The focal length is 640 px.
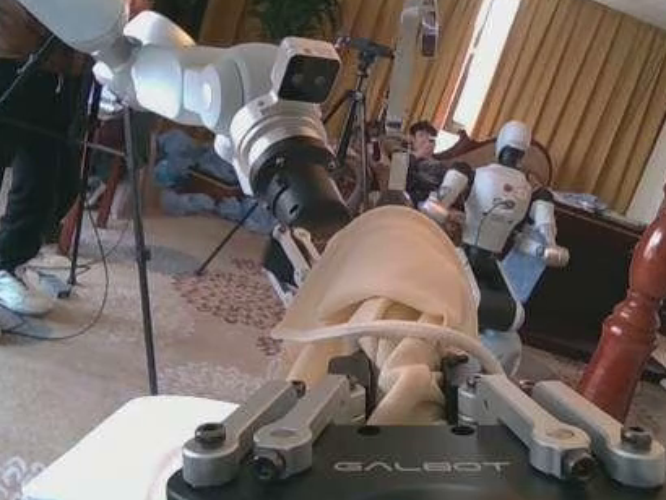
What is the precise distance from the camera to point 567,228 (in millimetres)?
3283

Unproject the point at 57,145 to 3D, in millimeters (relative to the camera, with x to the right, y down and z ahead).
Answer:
(-789, -303, 1858)

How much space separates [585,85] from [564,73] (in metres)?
0.210

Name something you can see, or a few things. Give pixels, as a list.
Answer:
- cloth (374, 286)

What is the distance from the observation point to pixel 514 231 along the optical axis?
9.529 ft

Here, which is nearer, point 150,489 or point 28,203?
point 150,489

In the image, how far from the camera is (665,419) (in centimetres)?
310.8

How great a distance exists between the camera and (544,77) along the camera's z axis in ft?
16.963

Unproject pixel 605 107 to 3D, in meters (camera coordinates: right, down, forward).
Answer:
(2.315, -1.209, 5.230)

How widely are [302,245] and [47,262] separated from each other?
2.268m

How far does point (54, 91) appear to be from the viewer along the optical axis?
179.2 cm

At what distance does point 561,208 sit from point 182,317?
199.5cm

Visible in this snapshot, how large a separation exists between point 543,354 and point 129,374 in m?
2.348

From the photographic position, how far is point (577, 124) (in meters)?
5.260

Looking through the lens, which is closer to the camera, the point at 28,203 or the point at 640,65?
the point at 28,203

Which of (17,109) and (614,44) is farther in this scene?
(614,44)

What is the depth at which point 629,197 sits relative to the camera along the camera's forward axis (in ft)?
17.767

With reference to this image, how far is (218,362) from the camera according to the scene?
7.122 ft
